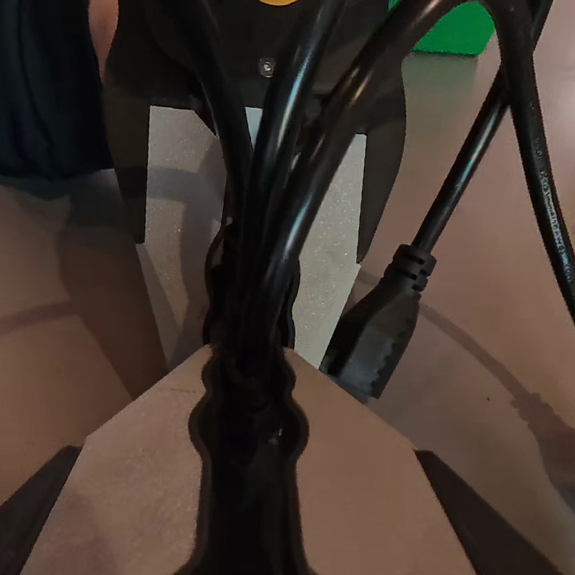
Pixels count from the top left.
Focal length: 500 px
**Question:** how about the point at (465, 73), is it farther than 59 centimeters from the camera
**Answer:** no

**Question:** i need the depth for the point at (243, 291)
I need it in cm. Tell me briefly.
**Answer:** The estimated depth of the point at (243, 291) from the camera is 12.5 centimeters.

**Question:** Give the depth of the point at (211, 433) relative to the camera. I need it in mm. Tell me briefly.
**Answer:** The camera sees the point at (211, 433) at a depth of 102 millimeters.

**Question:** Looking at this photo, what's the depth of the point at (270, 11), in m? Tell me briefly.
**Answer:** Seen from the camera, the point at (270, 11) lies at a depth of 0.174 meters.

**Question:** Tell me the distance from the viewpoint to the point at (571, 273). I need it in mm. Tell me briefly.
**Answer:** Relative to the camera, the point at (571, 273) sits at a depth of 208 millimeters.

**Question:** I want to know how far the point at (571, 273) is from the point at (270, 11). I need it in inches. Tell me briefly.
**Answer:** The point at (270, 11) lies at a distance from the point at (571, 273) of about 5.6 inches.

